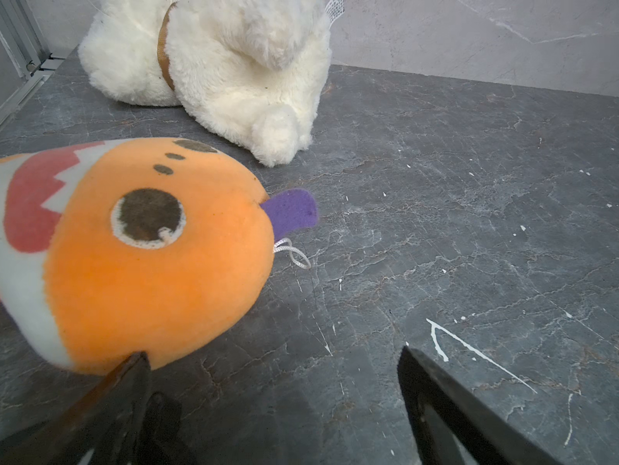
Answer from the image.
Q1. Is the orange plush fish at (x=129, y=250) inside 10 cm of the manipulator's finger tips?
a. No
b. Yes
A1. b

Q2. How would the gripper need to translate, in its own coordinates, for its tips to touch the white plush at (x=234, y=73)?
a. 3.2 cm to the right, 9.3 cm down, 17.1 cm forward
b. 3.2 cm to the right, 9.3 cm up, 17.1 cm forward
c. 3.2 cm to the left, 9.3 cm down, 17.1 cm forward
d. 3.2 cm to the left, 9.3 cm up, 17.1 cm forward
A2. d

